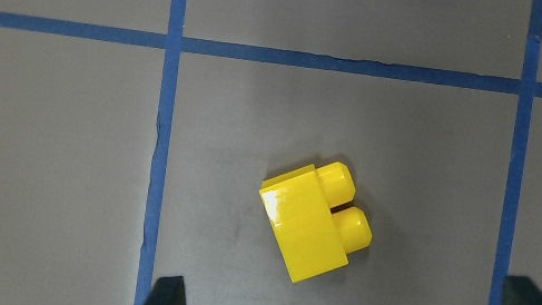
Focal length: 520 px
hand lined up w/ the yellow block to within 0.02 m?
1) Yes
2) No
2

